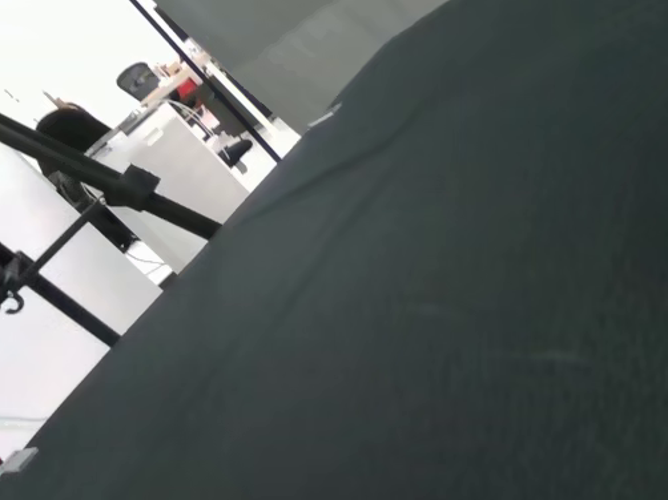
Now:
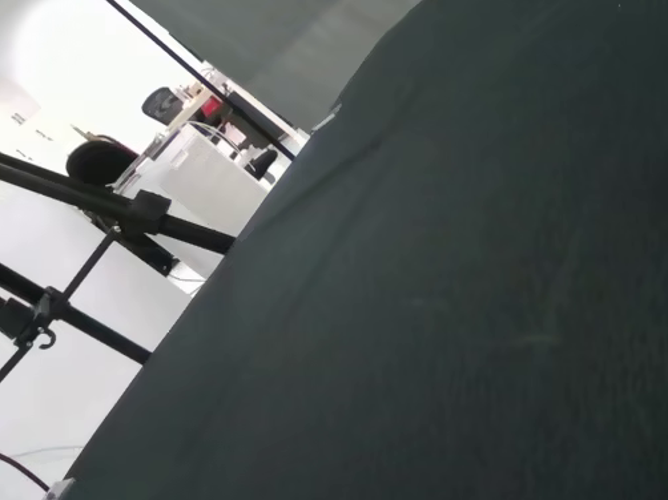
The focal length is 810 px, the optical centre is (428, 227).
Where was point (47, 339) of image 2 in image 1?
[14, 305]
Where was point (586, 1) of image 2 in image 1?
[610, 35]
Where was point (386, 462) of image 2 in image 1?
[394, 460]
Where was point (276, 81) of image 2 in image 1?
[263, 72]
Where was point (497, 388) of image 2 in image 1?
[515, 400]
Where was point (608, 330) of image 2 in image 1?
[635, 355]
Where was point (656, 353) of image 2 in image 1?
out of view
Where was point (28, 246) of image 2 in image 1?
out of view
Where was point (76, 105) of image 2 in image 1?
[50, 71]
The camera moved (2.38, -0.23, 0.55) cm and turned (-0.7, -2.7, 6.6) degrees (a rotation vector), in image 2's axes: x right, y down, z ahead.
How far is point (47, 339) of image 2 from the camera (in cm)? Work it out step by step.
Match in image 1: (14, 305)
Lens distortion: small
Corrected for the turn = (14, 305) rotated by (0.7, 2.7, -6.6) degrees = (72, 337)
Shift in x = 72 - 47 = 25 px
Pixels from centre = 72 - 428 = -356 px
Depth = (focal length * move right - pixels from centre * move ahead) / shift = (810 * 2.38 - (-356) * 0.55) / 25 = (1927.8 - (-195.8)) / 25 = 2123.6 / 25 = 84.9 cm
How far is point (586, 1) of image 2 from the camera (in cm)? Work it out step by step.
Match in image 1: (610, 35)
Lens distortion: small
Corrected for the turn = (610, 35) rotated by (0.7, 2.7, -6.6) degrees = (627, 0)
Shift in x = 627 - 586 = 41 px
Pixels from centre = 627 - 428 = 199 px
Depth = (focal length * move right - pixels from centre * move ahead) / shift = (810 * 2.38 - 199 * 0.55) / 41 = (1927.8 - 109.45) / 41 = 1818.35 / 41 = 44.3 cm
